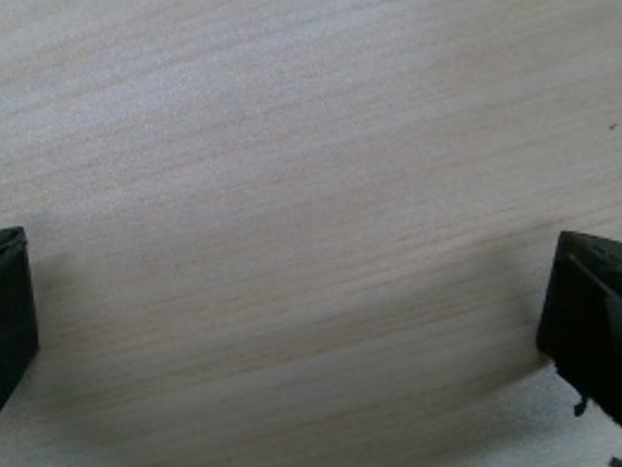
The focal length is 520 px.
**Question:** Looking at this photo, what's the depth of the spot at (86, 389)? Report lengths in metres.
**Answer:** It's roughly 0.094 metres from the lens.

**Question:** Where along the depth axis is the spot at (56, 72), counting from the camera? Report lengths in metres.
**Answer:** The depth is 0.099 metres.

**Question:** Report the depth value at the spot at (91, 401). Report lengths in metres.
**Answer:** About 0.094 metres from the camera.

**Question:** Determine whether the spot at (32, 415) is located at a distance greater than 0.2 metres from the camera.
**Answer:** No

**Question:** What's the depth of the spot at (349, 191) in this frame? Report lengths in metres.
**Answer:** Maybe 0.104 metres.

